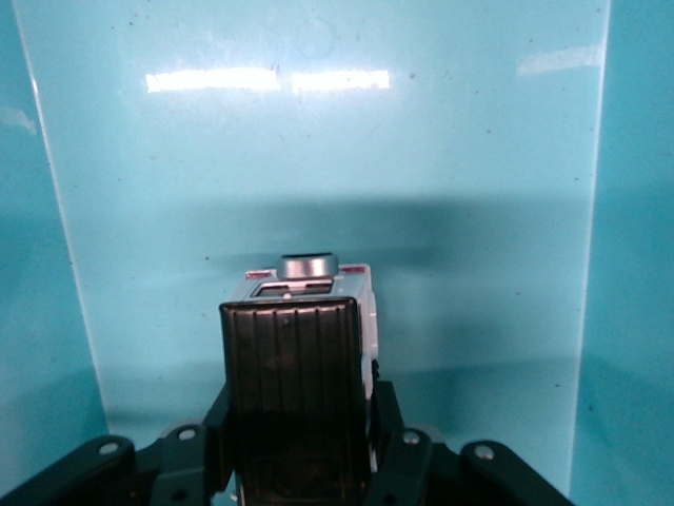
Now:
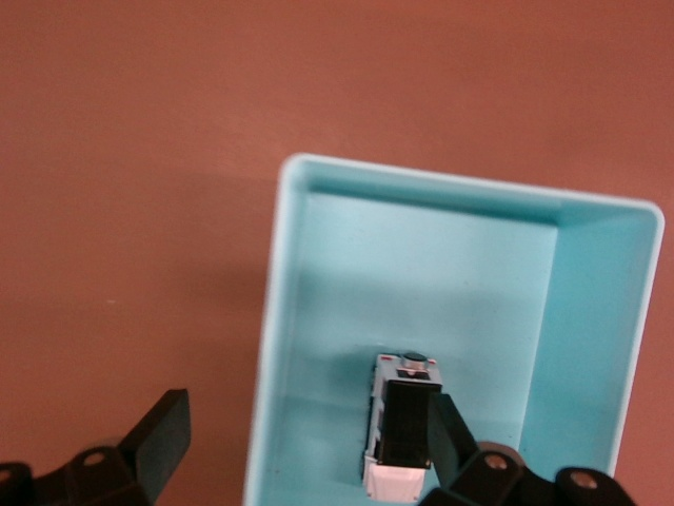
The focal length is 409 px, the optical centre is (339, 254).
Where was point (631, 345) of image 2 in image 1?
out of view
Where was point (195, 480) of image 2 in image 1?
out of view
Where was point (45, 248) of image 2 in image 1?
out of view
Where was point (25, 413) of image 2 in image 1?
out of view
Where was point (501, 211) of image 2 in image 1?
out of view
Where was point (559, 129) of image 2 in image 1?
out of view
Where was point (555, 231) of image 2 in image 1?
out of view
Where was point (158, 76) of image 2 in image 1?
out of view
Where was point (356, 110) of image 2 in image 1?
out of view
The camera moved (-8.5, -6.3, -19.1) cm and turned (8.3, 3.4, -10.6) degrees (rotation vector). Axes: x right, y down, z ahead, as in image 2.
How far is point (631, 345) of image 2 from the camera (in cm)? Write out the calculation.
In image 1: out of view, so can't triangulate
Depth ≈ 26.8 cm
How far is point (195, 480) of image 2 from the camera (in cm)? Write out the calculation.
In image 1: out of view, so can't triangulate
Depth ≈ 36.6 cm
